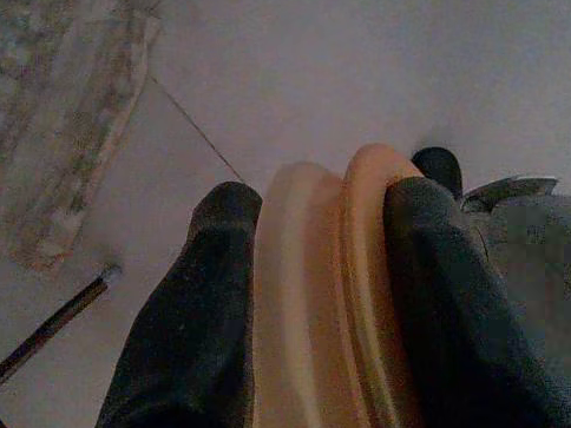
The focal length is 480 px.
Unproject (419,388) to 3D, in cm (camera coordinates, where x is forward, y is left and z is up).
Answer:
(6.5, -1.8, -2.3)

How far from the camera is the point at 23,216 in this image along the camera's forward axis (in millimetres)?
714

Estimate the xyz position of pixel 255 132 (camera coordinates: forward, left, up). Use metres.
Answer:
(0.661, 0.041, 0.113)

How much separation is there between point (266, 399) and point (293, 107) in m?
0.605

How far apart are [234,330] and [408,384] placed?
0.082ft

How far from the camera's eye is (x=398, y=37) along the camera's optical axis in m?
0.609

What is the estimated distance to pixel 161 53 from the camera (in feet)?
2.126

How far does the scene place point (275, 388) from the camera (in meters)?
0.067

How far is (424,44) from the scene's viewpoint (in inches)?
23.86

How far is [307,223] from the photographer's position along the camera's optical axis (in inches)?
3.28

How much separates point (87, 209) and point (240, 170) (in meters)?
0.237

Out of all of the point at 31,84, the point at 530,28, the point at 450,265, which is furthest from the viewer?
the point at 31,84

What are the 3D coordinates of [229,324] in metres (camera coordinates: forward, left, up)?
(0.063, 0.007, -0.014)

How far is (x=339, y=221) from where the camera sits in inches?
3.30

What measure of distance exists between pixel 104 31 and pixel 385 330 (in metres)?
0.687

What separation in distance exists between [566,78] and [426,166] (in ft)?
0.676

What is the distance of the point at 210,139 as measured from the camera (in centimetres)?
67.0

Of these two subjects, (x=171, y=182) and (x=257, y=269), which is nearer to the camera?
(x=257, y=269)

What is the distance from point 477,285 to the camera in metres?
0.064

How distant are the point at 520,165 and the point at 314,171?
2.006ft

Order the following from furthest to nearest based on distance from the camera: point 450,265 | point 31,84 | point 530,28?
point 31,84 → point 530,28 → point 450,265

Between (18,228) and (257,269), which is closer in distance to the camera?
(257,269)

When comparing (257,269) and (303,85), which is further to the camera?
(303,85)
